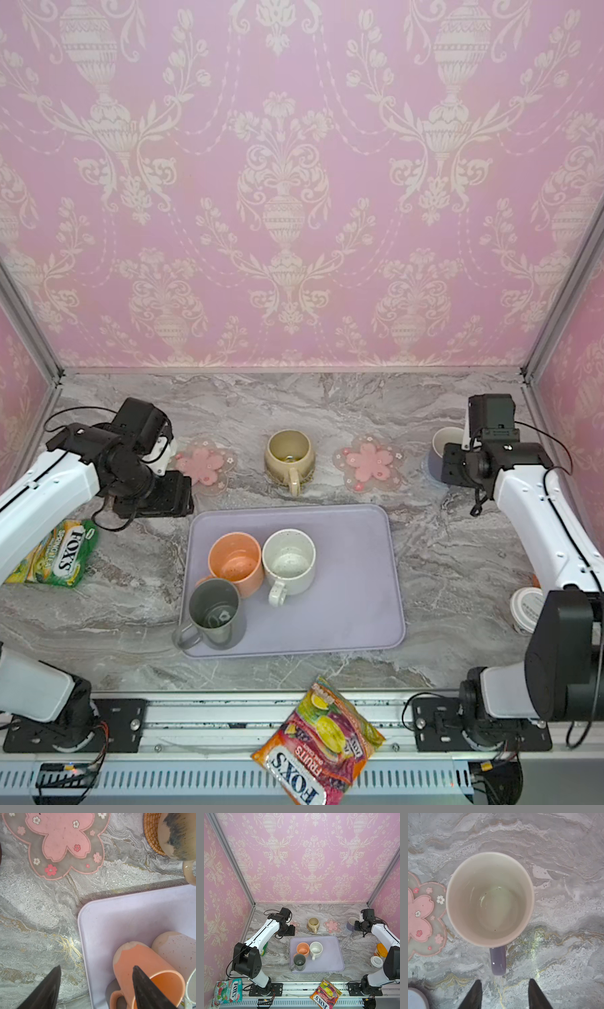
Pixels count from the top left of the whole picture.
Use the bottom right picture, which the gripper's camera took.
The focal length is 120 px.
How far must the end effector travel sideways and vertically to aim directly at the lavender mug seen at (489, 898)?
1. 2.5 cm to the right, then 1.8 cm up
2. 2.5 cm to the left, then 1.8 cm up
2
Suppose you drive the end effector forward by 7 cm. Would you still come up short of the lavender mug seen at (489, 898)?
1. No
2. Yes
2
